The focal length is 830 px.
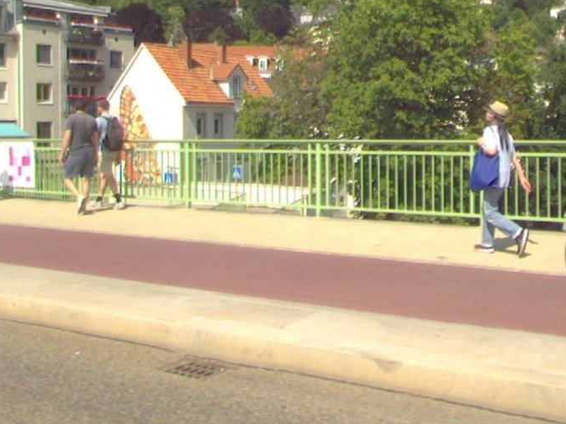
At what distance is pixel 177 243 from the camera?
378 inches

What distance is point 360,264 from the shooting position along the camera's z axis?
7.91 metres

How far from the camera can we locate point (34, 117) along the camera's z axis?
6171 centimetres

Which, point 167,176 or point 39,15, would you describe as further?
point 39,15

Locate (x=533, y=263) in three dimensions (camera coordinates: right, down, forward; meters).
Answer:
(2.41, 0.48, 7.87)

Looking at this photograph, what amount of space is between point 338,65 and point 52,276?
3510cm

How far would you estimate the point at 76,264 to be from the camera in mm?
8329

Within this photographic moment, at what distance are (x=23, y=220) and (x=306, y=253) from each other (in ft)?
17.1

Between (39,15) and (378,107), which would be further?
(39,15)

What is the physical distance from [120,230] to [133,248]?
5.11 feet

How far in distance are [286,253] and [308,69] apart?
2948 centimetres

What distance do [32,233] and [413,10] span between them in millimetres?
24521

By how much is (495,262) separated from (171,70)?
50584 millimetres

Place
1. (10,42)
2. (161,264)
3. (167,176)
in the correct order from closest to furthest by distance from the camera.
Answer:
(161,264), (167,176), (10,42)

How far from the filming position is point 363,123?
33393mm

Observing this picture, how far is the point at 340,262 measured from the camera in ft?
26.4

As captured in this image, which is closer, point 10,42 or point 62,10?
point 10,42

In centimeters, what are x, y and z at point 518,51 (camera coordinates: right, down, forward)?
(1137, -739, 3852)

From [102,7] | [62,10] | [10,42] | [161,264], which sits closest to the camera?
[161,264]

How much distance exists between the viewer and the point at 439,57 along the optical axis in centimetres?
3254

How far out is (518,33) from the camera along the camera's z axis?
122ft

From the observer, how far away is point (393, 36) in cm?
3255

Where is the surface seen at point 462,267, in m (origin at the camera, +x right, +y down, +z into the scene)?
(1.69, 0.49, 7.70)
